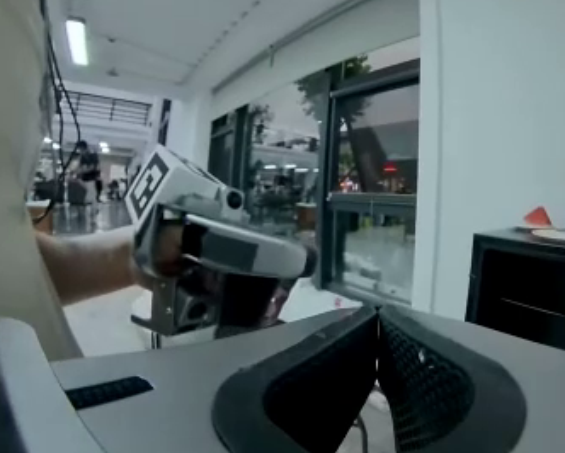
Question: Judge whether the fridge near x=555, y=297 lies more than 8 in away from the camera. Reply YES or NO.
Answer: YES

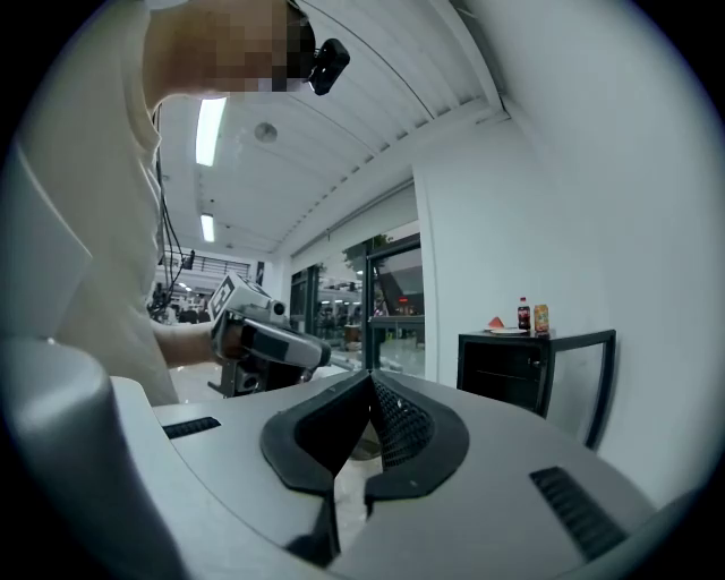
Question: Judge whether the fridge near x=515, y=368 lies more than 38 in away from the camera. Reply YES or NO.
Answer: NO

